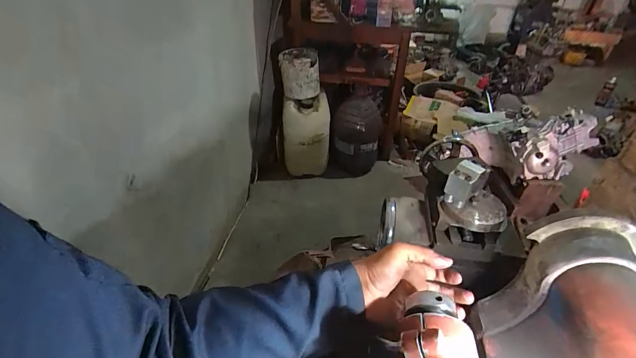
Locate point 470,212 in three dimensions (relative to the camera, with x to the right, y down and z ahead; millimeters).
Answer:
(270, 60, 575)

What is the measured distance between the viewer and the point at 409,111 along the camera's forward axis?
2044mm

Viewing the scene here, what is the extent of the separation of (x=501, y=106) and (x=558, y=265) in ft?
7.721

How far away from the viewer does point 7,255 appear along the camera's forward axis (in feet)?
0.687

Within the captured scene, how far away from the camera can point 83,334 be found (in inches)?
9.92

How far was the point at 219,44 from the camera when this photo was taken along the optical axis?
1.040 m

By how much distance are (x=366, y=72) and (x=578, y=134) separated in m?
1.019

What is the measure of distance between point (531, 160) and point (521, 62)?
997mm

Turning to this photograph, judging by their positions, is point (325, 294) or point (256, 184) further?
point (256, 184)

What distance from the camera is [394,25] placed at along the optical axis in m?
1.521

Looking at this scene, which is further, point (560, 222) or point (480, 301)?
point (480, 301)

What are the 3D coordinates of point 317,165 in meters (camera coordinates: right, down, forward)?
(-0.003, -0.073, 1.815)

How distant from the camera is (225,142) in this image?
148.2cm

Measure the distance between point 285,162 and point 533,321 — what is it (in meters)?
1.522

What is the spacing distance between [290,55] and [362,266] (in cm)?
140.6

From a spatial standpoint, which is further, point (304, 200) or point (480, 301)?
point (304, 200)

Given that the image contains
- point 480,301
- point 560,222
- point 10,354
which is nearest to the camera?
point 10,354

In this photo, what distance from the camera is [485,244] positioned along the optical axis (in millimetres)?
572

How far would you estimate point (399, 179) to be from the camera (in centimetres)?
186.5

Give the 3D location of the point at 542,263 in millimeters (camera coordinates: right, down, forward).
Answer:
(294, 110, 425)

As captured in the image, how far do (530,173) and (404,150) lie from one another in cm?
70.3

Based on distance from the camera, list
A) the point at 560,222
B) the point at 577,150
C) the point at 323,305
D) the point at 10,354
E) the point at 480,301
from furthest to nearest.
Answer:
the point at 577,150
the point at 480,301
the point at 560,222
the point at 323,305
the point at 10,354

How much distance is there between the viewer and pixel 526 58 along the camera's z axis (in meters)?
2.085
